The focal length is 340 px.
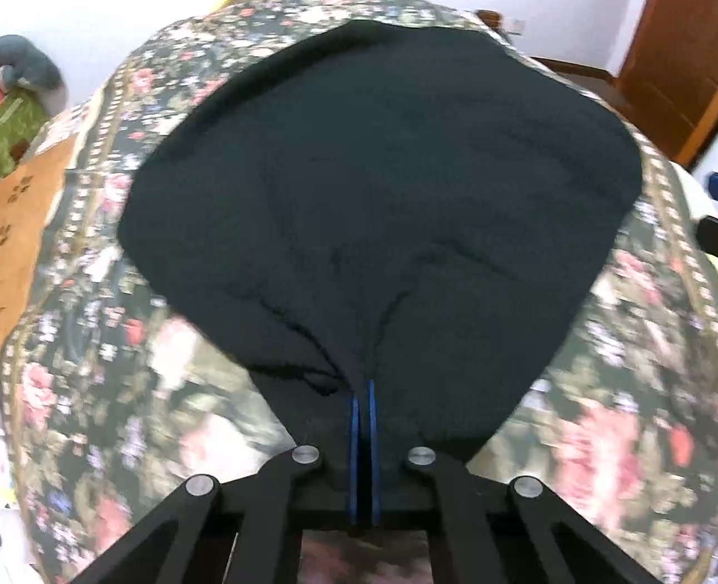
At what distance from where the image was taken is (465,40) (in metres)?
0.288

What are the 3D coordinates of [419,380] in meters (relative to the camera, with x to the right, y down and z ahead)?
(0.023, 0.034, 0.127)

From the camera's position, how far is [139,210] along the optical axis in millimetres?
205

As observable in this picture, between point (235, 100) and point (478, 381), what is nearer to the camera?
point (478, 381)

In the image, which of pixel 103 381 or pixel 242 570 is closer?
pixel 242 570

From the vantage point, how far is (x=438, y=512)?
61 mm

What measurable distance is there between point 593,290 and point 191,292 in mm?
233

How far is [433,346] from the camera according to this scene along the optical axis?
13.5 centimetres

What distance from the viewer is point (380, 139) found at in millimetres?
205

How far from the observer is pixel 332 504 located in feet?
0.219

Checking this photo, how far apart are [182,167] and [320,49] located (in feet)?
0.528

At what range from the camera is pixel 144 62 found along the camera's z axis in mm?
419

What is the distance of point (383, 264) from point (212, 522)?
4.92 inches

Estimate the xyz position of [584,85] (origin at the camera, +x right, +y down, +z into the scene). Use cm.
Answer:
(134.0, -126.0, 144.4)

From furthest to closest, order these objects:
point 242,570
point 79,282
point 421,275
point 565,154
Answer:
point 79,282 → point 565,154 → point 421,275 → point 242,570

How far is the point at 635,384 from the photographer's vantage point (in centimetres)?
13.3

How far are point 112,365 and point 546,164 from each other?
1.075 feet

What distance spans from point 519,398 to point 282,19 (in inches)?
28.34

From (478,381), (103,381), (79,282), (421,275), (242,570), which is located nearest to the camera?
(242,570)

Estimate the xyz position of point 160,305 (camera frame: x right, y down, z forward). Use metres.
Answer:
(-0.125, 0.007, 0.190)

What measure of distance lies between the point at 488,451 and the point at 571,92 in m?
0.355

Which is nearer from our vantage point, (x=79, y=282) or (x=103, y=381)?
(x=103, y=381)

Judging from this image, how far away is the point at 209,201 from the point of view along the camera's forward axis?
18.9 cm
